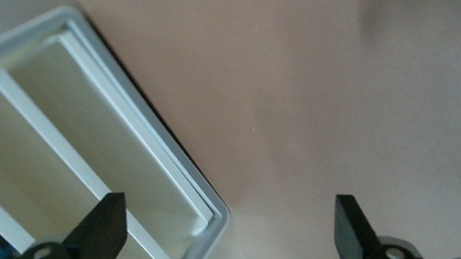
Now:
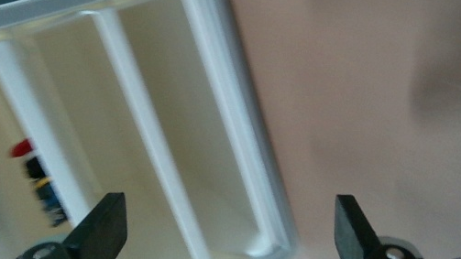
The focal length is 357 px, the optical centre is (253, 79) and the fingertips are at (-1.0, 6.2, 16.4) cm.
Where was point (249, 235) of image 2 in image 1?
[189, 222]
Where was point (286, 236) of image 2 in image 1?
[215, 207]
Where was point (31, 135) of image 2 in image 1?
out of view
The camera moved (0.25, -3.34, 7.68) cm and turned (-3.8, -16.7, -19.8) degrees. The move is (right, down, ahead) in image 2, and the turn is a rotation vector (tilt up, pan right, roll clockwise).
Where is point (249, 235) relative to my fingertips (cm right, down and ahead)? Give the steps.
Match in image 1: (189, 222)
Lens distortion: small
Without the rotation = (189, 222) rotated by (3.8, 16.7, 19.8) degrees = (254, 181)
Shift in y = 181 - 235 = -54 px
Pixels from centre = 181 - 79 = 102 px
Depth = (focal length × move down - pixels from centre × move ahead) / shift = (357 × (-3.34) - 102 × 7.68) / (-54) = (-1192.38 - 783.36) / (-54) = -1975.74 / (-54) = 36.6 cm
Right of the camera ≈ -0.3 cm
Down from the camera ≈ 16.1 cm
From the fingertips = (right, down, depth) - fingertips = (-0.3, 16.1, 36.6) - (-1.0, 6.2, 16.4) = (0.7, 9.9, 20.2) cm
Between the fingers? no
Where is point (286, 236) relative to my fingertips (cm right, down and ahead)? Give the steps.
Match in image 1: (215, 207)
Lens distortion: small
Without the rotation = (215, 207) rotated by (3.8, 16.7, 19.8) degrees = (281, 178)
Shift in y = 178 - 236 = -58 px
Pixels from centre = 178 - 79 = 99 px
Depth = (focal length × move down - pixels from centre × move ahead) / shift = (357 × (-3.34) - 99 × 7.68) / (-58) = (-1192.38 - 760.32) / (-58) = -1952.7 / (-58) = 33.7 cm
Right of the camera ≈ 3.2 cm
Down from the camera ≈ 14.9 cm
From the fingertips = (right, down, depth) - fingertips = (3.2, 14.9, 33.7) - (-1.0, 6.2, 16.4) = (4.2, 8.7, 17.3) cm
Between the fingers? no
